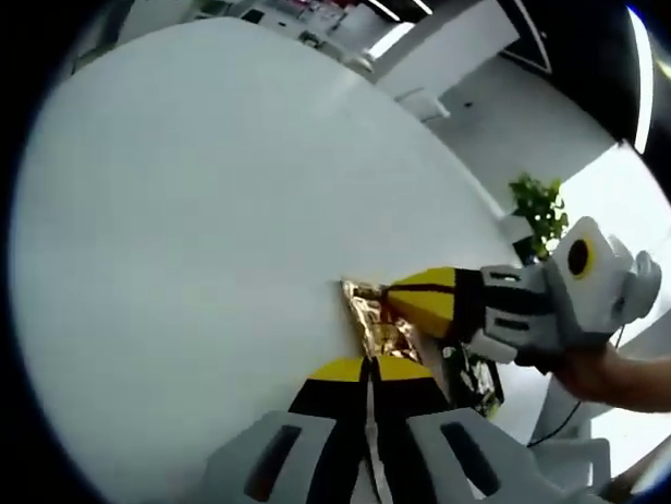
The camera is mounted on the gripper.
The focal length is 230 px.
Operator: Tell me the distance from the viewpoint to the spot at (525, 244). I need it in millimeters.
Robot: 817 mm
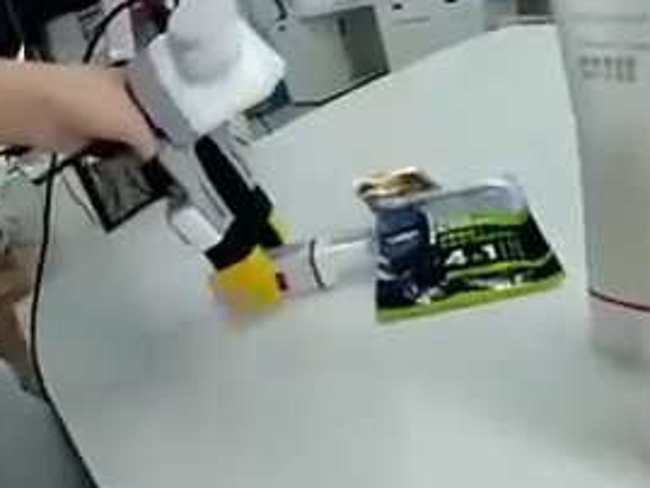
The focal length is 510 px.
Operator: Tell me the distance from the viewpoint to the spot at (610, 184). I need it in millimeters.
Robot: 181 mm
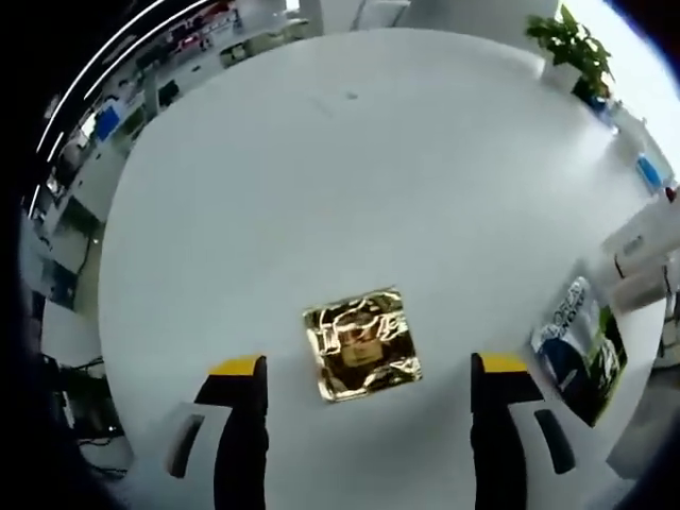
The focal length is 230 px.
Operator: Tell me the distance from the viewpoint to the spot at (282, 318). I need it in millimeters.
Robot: 145 mm
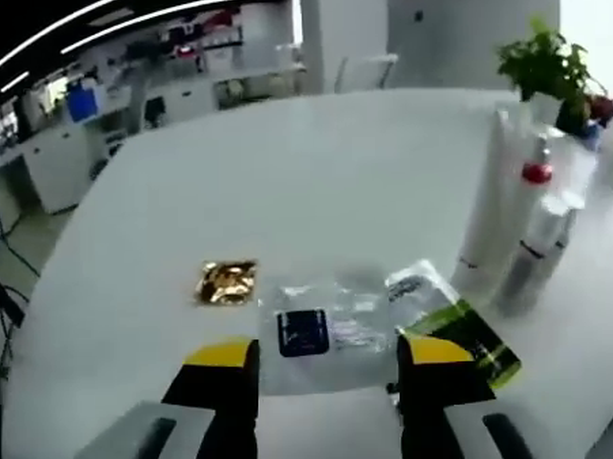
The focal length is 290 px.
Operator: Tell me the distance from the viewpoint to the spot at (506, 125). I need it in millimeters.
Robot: 164 mm
